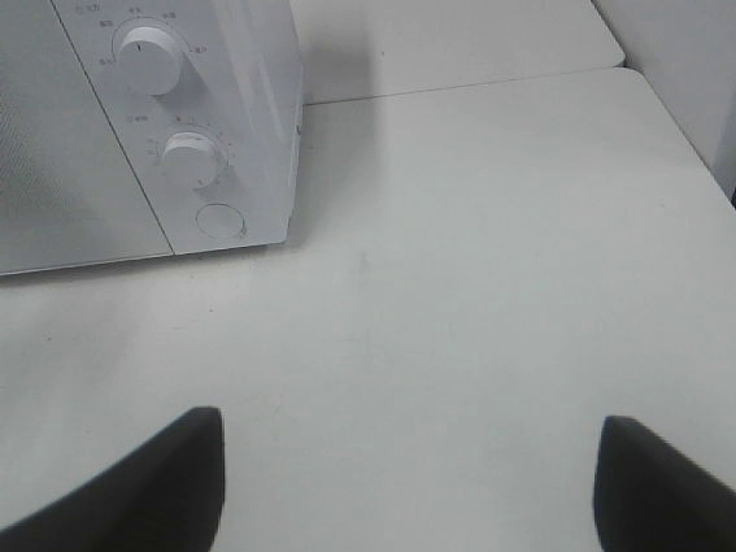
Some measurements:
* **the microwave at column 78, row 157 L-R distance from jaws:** Left 22.5 centimeters.
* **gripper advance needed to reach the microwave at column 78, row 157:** 35.7 centimeters.
